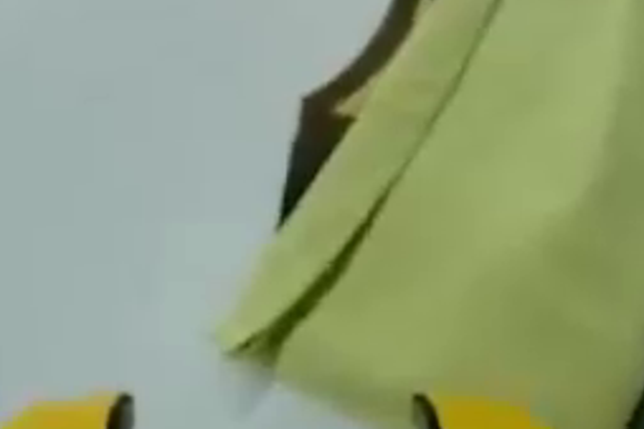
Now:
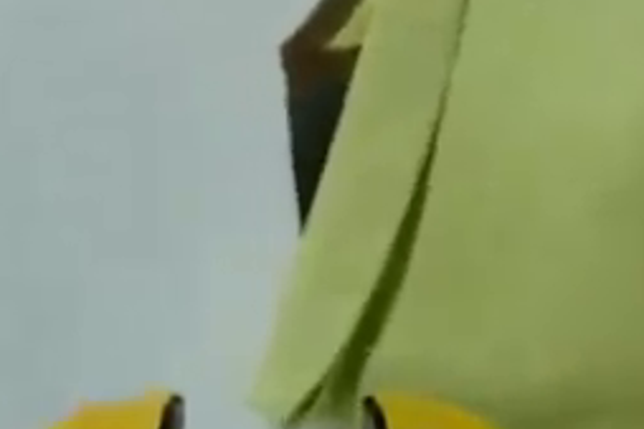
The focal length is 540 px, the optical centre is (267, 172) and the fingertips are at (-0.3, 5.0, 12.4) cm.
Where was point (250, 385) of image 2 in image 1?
[217, 323]
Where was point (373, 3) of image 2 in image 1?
[374, 88]
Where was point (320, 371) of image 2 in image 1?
[261, 325]
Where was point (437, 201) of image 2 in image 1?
[373, 240]
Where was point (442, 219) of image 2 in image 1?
[373, 253]
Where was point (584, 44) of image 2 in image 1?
[515, 164]
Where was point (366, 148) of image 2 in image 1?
[335, 192]
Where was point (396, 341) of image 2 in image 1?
[317, 322]
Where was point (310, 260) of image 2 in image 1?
[278, 251]
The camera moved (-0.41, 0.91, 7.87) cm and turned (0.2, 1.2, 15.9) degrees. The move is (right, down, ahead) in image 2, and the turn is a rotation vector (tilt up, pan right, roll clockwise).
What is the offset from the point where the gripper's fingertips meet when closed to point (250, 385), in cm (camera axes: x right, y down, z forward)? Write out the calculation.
Match in image 1: (217, 323)
Lens distortion: too large to triangulate
Depth ≈ 16.8 cm
Right of the camera ≈ -0.6 cm
Down from the camera ≈ 7.0 cm
Offset = (right, down, depth) - fingertips = (-0.6, 7.0, 16.8) - (-0.3, 5.0, 12.4) = (-0.3, 2.0, 4.4) cm
Between the fingers? no
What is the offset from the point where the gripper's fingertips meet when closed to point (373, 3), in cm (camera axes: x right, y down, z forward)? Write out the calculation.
Match in image 1: (374, 88)
Lens distortion: small
Without the rotation = (374, 88) rotated by (-0.2, -1.2, -15.9) degrees = (336, 66)
Parallax in y = 66 - 3 = 63 px
Pixels from centre = 66 - 172 = -106 px
Depth = (focal length × move down - pixels from centre × move ahead) / parallax = (540 × 0.91 - (-106) × 7.87) / 63 = (491.4 - (-834.22)) / 63 = 1325.62 / 63 = 21.0 cm
Right of the camera ≈ 4.3 cm
Down from the camera ≈ -6.9 cm
Offset = (right, down, depth) - fingertips = (4.3, -6.9, 21.0) - (-0.3, 5.0, 12.4) = (4.6, -11.9, 8.6) cm
Between the fingers? no
